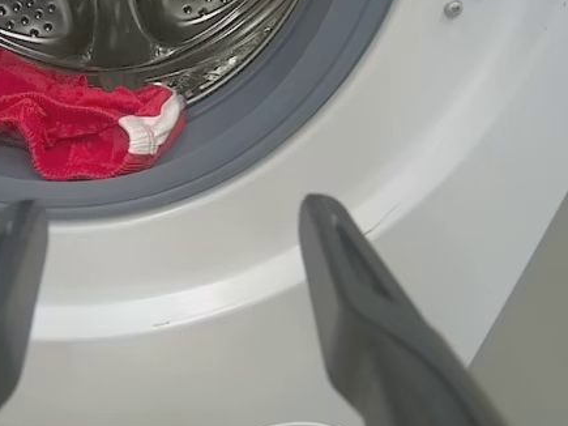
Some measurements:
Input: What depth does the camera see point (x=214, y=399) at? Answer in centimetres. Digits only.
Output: 43.0
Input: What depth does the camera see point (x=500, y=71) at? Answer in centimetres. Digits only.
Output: 31.7
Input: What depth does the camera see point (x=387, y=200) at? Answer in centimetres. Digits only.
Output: 35.5
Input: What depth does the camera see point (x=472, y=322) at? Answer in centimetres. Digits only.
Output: 39.4
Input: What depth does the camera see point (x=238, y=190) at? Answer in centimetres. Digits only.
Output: 35.1
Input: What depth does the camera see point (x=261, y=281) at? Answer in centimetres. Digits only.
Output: 38.2
